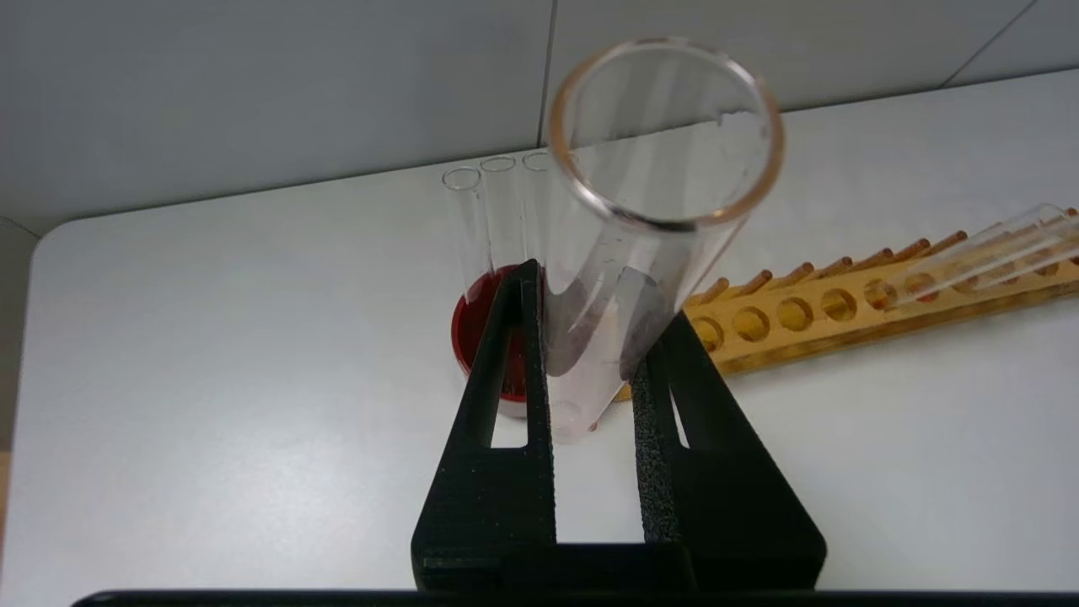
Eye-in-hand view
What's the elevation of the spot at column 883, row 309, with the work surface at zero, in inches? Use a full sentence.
Relative to the work surface, the height of the spot at column 883, row 309 is 3.4 in.
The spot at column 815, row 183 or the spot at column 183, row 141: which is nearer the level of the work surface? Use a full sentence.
Of the spot at column 815, row 183 and the spot at column 183, row 141, the spot at column 815, row 183 is lower.
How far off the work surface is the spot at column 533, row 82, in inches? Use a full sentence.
Relative to the work surface, the height of the spot at column 533, row 82 is 3.1 in.
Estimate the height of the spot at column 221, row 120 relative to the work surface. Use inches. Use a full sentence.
Relative to the work surface, the height of the spot at column 221, row 120 is 3.2 in.
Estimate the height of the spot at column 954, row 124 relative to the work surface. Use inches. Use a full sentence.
Relative to the work surface, the height of the spot at column 954, row 124 is 0.0 in.
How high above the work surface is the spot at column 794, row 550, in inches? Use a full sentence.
Relative to the work surface, the height of the spot at column 794, row 550 is 12.4 in.
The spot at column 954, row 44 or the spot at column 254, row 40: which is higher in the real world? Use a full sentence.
Of the spot at column 954, row 44 and the spot at column 254, row 40, the spot at column 254, row 40 is higher.
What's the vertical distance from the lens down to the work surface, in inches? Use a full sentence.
The lens's height over the work surface is 15.2 in.
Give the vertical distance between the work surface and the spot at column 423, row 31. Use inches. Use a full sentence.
Relative to the work surface, the height of the spot at column 423, row 31 is 5.2 in.
